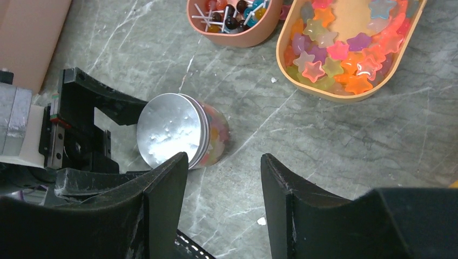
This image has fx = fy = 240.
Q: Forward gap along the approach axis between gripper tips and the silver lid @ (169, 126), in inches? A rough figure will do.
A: 3
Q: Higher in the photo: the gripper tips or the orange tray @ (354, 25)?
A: the orange tray @ (354, 25)
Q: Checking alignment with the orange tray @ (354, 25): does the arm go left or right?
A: right
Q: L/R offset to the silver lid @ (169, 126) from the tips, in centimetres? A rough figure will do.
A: 6 left
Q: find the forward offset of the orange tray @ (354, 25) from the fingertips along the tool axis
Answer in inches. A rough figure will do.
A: 6
